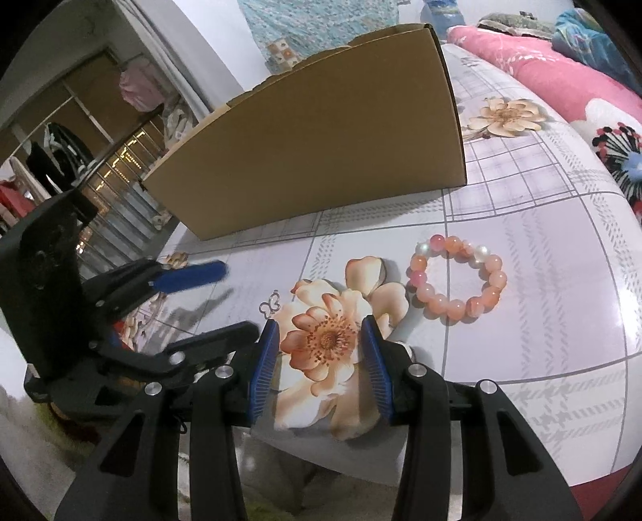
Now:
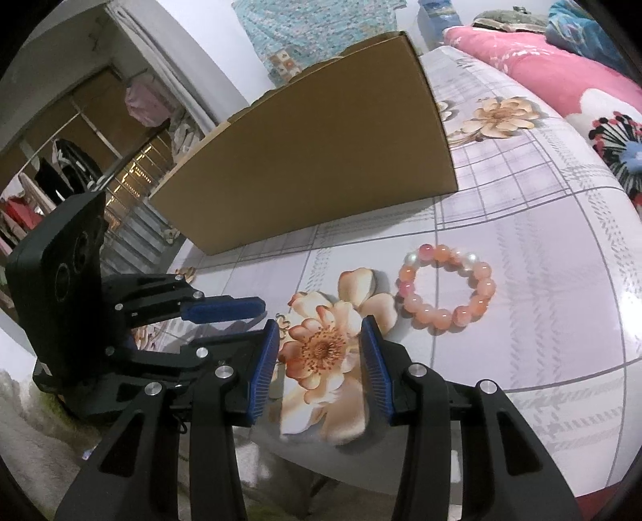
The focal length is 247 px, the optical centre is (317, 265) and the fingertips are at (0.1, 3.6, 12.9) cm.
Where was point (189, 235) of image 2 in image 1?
[183, 219]
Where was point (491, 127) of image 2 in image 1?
[498, 126]
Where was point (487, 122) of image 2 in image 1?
[493, 121]
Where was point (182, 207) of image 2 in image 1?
[175, 192]
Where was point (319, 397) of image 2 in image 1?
[328, 389]
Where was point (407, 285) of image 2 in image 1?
[420, 275]
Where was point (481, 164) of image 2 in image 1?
[488, 161]
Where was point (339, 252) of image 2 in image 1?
[345, 239]
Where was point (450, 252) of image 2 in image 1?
[462, 244]
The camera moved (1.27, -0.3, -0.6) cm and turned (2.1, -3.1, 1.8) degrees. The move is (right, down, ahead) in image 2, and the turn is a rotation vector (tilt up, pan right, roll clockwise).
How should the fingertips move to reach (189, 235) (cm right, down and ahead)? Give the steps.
Same point in image 1: (183, 219)
Lens distortion: too large to triangulate
Depth ≈ 27.2 cm
Right of the camera ≈ -15.7 cm
Down from the camera ≈ -3.6 cm
From the fingertips = (right, down, depth) - fingertips = (-15.7, -3.6, 27.2) - (0.1, 3.6, 12.9) = (-15.8, -7.2, 14.3) cm
Between the fingers? no
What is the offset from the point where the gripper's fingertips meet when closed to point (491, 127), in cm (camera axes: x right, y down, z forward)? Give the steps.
Same point in image 1: (498, 126)
Lens distortion: too large to triangulate
Depth ≈ 15.3 cm
Right of the camera ≈ 15.5 cm
Down from the camera ≈ -12.3 cm
From the fingertips = (right, down, depth) - fingertips = (15.5, -12.3, 15.3) - (0.1, 3.6, 12.9) = (15.4, -15.9, 2.4) cm
Between the fingers? no
